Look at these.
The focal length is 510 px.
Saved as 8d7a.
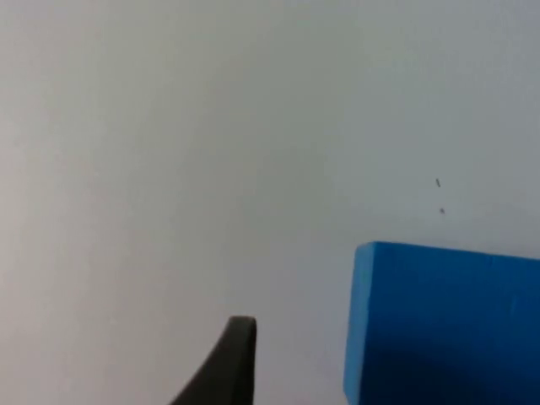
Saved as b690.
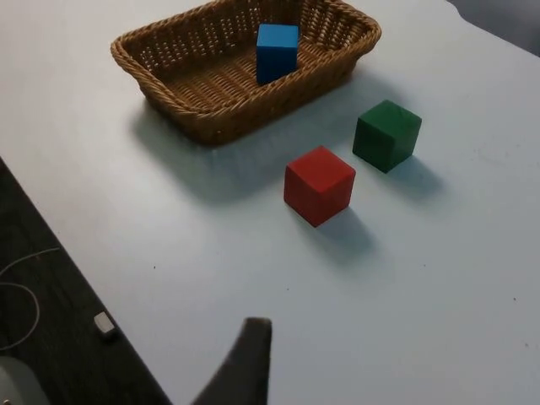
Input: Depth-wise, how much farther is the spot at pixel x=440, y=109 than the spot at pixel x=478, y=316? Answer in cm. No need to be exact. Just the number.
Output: 20
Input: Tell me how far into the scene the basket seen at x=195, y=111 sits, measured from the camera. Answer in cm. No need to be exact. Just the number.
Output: 53
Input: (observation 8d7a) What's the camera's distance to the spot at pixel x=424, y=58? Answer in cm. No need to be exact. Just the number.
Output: 20
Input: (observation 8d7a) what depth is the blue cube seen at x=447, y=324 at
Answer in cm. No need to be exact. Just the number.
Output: 14
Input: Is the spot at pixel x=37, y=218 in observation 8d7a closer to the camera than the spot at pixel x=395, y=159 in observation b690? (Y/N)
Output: Y.
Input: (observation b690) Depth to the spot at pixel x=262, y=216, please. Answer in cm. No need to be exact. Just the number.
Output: 52
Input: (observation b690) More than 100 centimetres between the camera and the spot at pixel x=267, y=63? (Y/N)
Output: N.
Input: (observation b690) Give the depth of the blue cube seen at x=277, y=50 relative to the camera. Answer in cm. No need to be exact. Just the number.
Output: 62
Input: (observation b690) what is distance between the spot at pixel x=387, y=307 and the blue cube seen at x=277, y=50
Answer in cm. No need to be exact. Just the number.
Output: 34
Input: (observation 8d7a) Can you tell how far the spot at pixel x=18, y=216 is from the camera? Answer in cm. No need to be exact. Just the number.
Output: 21
